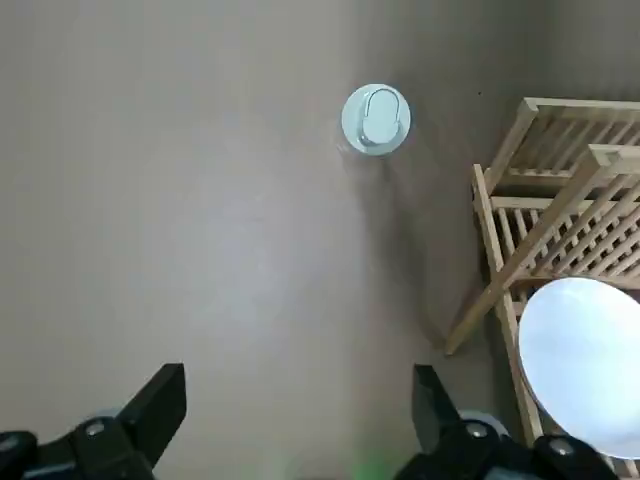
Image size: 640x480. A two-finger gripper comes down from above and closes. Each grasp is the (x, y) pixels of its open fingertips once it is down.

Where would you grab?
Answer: [[349, 80], [395, 162]]

